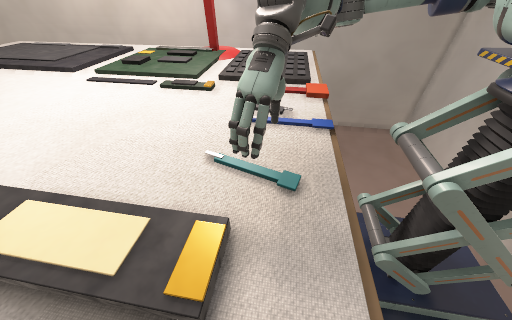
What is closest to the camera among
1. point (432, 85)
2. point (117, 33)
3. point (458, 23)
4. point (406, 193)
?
point (406, 193)

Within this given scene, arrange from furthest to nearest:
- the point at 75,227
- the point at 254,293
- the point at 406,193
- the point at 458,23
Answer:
1. the point at 458,23
2. the point at 406,193
3. the point at 75,227
4. the point at 254,293

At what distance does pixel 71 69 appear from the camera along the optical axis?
0.971 meters

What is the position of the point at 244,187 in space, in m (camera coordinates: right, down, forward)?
(-0.024, 0.056, 0.407)

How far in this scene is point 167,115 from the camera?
64.1cm

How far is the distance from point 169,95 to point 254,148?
59.7 cm

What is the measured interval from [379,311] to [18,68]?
170.5cm

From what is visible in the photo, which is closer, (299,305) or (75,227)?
(299,305)

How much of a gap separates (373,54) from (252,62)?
168.6 centimetres

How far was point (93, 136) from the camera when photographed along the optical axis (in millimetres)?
551

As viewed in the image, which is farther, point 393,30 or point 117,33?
point 117,33

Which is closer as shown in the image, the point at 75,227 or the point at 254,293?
the point at 254,293

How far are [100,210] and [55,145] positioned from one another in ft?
1.163

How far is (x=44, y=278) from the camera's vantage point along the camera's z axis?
0.817 feet

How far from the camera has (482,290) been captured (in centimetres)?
72.0

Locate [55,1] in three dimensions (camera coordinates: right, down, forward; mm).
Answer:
(-1686, -1333, 1670)

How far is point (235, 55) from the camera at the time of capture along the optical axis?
119.3cm

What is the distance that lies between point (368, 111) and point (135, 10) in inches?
85.72

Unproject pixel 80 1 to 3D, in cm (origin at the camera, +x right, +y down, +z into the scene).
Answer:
(-144.9, -130.9, 164.0)

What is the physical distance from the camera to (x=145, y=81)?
2.814 feet

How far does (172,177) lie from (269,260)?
265mm

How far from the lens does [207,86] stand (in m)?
0.781

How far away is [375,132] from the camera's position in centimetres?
188.3
